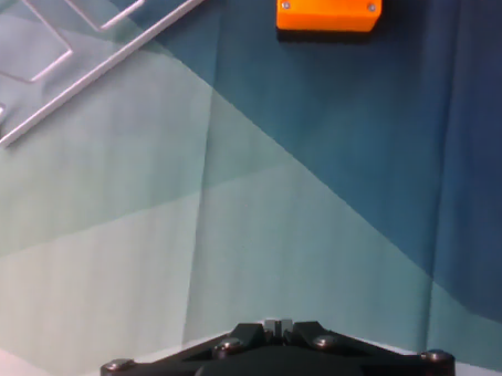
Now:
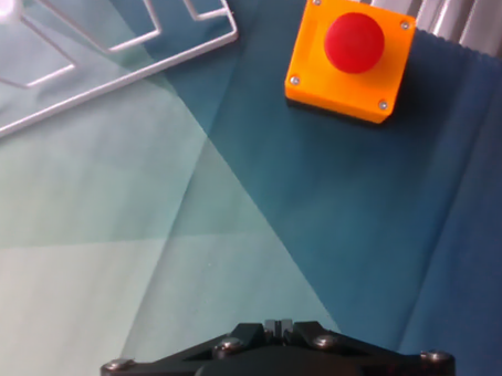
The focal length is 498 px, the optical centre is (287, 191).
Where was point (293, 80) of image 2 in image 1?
[284, 5]
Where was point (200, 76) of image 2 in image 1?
[191, 34]
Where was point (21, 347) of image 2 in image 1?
[90, 328]
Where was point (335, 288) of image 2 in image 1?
[366, 196]
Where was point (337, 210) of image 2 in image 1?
[350, 126]
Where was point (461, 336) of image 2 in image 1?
[490, 210]
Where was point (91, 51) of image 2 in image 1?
[83, 35]
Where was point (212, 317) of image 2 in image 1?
[262, 253]
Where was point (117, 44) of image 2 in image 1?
[107, 21]
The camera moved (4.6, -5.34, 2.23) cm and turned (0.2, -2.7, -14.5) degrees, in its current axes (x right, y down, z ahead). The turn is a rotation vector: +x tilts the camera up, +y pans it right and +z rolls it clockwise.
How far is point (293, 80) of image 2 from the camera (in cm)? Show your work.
Same point in image 1: (284, 5)
Lens distortion: small
With the camera's turn undone = (284, 5) rotated by (-0.2, 2.7, 14.5) degrees = (354, 15)
Parallax in y = 15 - 80 = -65 px
Pixels from centre = 15 - 191 = -176 px
Depth = (focal length * move down - pixels from centre * move ahead) / parallax = (498 * (-5.34) - (-176) * 2.23) / (-65) = (-2659.32 - (-392.48)) / (-65) = -2266.84 / (-65) = 34.9 cm
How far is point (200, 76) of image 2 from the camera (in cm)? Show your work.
Same point in image 1: (191, 34)
Lens distortion: small
With the camera's turn undone = (191, 34) rotated by (-0.2, 2.7, 14.5) degrees = (257, 21)
Parallax in x = 257 - 200 = 57 px
Pixels from centre = 257 - 287 = -30 px
Depth = (focal length * move right - pixels from centre * move ahead) / parallax = (498 * 4.6 - (-30) * 2.23) / 57 = (2290.8 - (-66.9)) / 57 = 2357.7 / 57 = 41.4 cm
